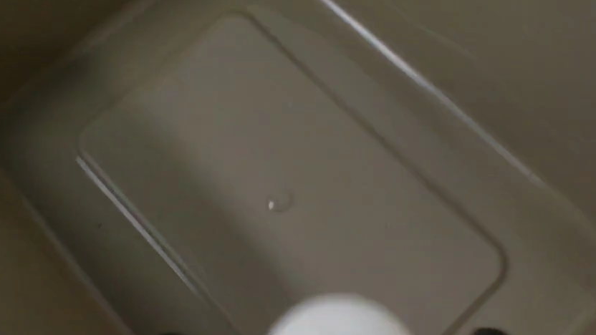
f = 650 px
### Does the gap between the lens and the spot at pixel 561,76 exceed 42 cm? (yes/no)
No

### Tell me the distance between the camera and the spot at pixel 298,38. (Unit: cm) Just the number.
29.7

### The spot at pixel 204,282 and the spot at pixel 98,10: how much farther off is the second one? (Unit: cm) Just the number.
5.1

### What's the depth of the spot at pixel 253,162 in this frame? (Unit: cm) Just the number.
27.3

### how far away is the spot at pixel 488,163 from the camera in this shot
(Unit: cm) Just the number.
26.6

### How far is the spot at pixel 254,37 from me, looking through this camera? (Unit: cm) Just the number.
29.9

